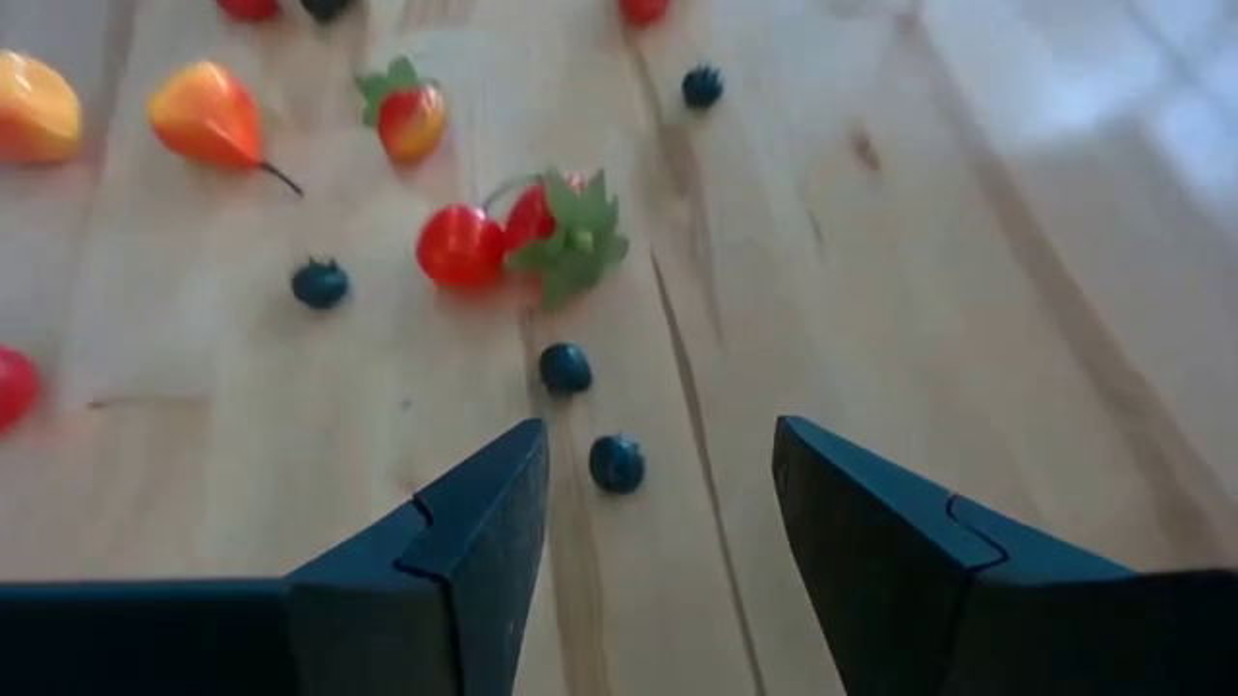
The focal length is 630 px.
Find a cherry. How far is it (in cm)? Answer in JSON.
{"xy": [461, 246], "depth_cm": 17.8}
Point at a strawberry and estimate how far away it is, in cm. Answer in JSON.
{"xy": [563, 219], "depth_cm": 16.8}
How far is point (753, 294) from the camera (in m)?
0.19
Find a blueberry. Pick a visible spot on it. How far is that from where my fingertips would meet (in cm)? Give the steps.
Where the fingertips would meet: at (671, 455), depth ≈ 10.9 cm
Blueberry: at (618, 464), depth ≈ 16.2 cm
Forward = object depth - fingertip depth = 16.2 - 10.9 = 5.3 cm
Right of the fingertips ≈ -0.9 cm
Down from the fingertips ≈ 1.2 cm
Distance = √(forward² + right² + down²) = √(5.3² + (-0.9)² + 1.2²) = 5.5 cm
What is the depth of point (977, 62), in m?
0.24
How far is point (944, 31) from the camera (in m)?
0.25
